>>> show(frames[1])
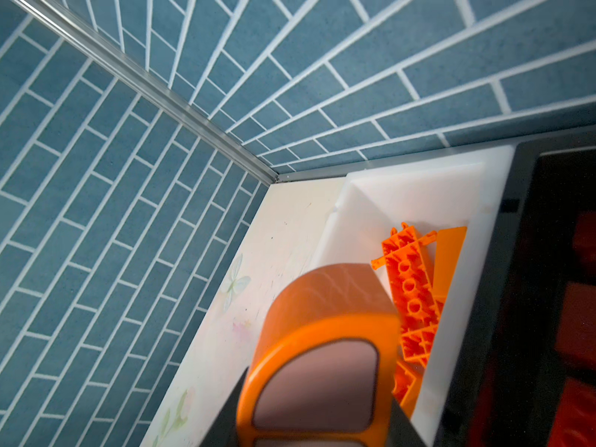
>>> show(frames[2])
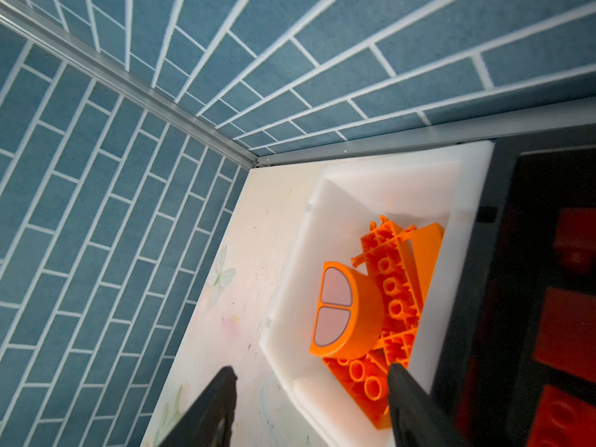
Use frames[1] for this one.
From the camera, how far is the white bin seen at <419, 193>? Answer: 175 millimeters
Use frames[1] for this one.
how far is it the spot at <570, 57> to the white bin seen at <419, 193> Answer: 116 millimeters
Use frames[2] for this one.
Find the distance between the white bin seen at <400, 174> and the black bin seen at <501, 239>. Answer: 64 millimeters
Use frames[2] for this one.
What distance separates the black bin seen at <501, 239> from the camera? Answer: 99 millimeters
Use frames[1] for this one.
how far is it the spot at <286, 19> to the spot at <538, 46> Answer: 192 millimeters
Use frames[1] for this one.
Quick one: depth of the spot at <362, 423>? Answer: 63 millimeters
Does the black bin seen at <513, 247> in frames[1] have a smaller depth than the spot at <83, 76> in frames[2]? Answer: yes
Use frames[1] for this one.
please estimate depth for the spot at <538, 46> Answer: 158 millimeters
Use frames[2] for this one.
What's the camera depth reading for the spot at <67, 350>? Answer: 467 millimeters
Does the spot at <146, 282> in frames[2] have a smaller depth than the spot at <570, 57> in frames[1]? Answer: no
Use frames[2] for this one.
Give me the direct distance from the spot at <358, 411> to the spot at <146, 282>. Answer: 505 millimeters
